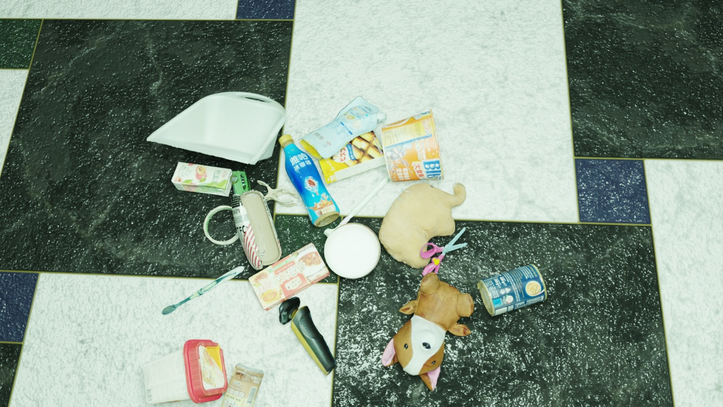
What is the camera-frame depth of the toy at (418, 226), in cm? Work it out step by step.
Edge pixels: (460, 183), (395, 259)
Physical size across the line of sight ≈ 20.8 cm
Size in the image = sqrt((460 - 395)^2 + (259 - 183)^2) = 100 px
Focal length ≈ 520 px
Depth = focal length * physical size / size in the image = 520 * 20.8 / 100 = 108.2 cm
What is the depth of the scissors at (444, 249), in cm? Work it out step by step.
Edge pixels: (424, 268), (465, 229)
Physical size across the line of sight ≈ 11.6 cm
Size in the image = sqrt((465 - 424)^2 + (268 - 229)^2) = 57 px
Depth = focal length * physical size / size in the image = 520 * 11.6 / 57 = 105.8 cm
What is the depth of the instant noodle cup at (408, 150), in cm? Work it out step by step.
Edge pixels: (405, 118), (417, 180)
Physical size across the line of sight ≈ 13.2 cm
Size in the image = sqrt((417 - 405)^2 + (180 - 118)^2) = 63 px
Depth = focal length * physical size / size in the image = 520 * 13.2 / 63 = 109.0 cm
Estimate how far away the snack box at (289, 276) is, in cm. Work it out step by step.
Edge pixels: (256, 294), (321, 257)
Physical size across the line of sight ≈ 15.7 cm
Size in the image = sqrt((321 - 256)^2 + (294 - 257)^2) = 75 px
Depth = focal length * physical size / size in the image = 520 * 15.7 / 75 = 108.9 cm
